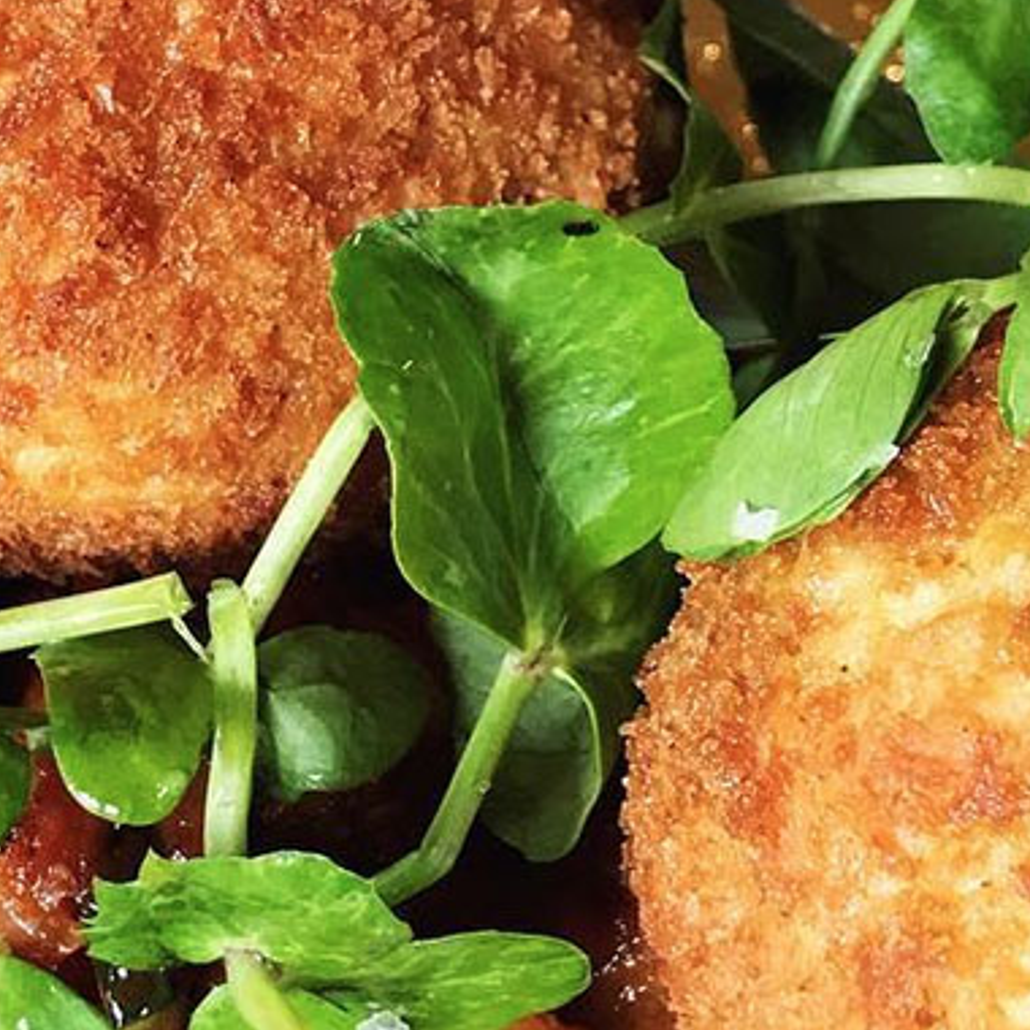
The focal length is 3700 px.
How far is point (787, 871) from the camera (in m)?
0.18
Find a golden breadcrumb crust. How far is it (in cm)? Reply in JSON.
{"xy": [142, 69], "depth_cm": 19.7}
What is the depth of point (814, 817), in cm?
17.9
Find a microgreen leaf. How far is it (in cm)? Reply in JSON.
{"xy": [527, 397], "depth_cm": 19.1}
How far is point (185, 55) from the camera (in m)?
0.20
